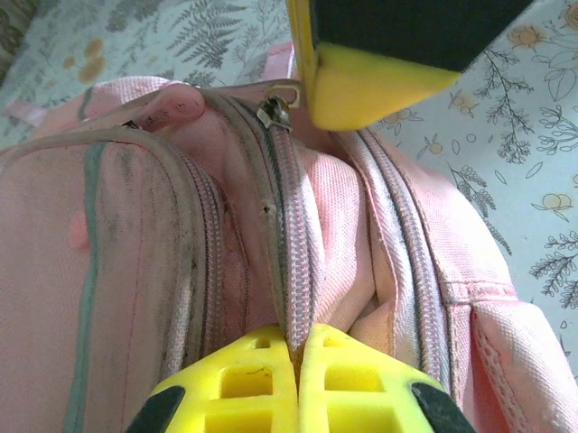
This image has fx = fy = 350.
[request] Find out if the surface at column 515, row 338 is farther than 20 cm from the camera
[1] Yes [2] No
[reply] 2
[request] Estimate the real-world distance between the pink zipper tape @ column 291, row 244 and the surface at column 548, row 382.
[1] 2.1 cm [2] 7.8 cm [3] 5.0 cm [4] 3.2 cm
[reply] 2
[request] how far away is the pink zipper tape @ column 291, row 244 from the camera in this shot
[1] 4.7 cm [2] 8.8 cm
[reply] 2
[request] Find the distance between the surface at column 544, row 261 and the camera.
[1] 18.9 cm [2] 38.8 cm [3] 9.2 cm
[reply] 1
[request] Can you tell how far the surface at column 69, row 242 is from the camera?
[1] 3.9 cm [2] 8.5 cm [3] 12.5 cm [4] 5.7 cm
[reply] 3
